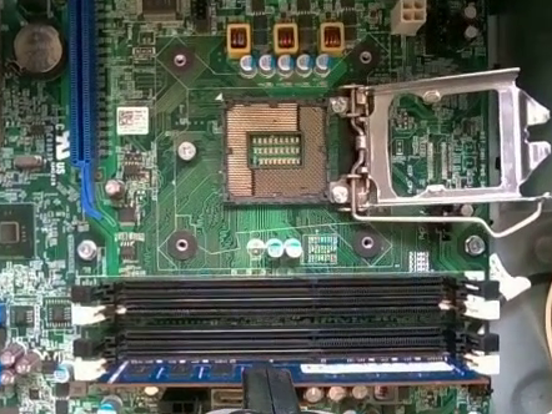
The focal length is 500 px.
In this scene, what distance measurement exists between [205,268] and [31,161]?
0.271 ft

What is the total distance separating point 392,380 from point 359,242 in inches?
2.23

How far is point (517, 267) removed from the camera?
8.50 inches

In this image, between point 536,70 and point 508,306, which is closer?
point 536,70

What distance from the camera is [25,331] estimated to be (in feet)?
0.63

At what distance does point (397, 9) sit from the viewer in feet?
0.65

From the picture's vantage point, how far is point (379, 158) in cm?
19.8

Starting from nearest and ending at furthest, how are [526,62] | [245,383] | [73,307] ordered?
[245,383], [73,307], [526,62]

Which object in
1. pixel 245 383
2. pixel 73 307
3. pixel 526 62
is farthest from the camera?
pixel 526 62

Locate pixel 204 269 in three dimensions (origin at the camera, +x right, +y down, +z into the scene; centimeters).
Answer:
(-2.9, 2.6, 19.8)

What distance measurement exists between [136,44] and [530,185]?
16.0cm

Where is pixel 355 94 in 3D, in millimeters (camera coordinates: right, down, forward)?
(31, -44, 201)

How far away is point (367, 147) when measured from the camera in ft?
0.65

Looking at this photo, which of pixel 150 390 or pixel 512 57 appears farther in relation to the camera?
pixel 512 57

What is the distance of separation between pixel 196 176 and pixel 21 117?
0.08 m

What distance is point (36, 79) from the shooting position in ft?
0.64

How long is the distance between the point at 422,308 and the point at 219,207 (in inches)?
3.57

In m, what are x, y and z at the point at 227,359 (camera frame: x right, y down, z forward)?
(-0.019, 0.060, 0.189)

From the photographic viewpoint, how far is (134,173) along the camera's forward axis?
19.7 cm

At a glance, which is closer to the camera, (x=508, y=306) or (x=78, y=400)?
(x=78, y=400)

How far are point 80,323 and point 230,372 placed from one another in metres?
0.06

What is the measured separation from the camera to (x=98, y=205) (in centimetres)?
19.6

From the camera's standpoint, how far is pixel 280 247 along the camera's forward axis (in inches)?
7.57
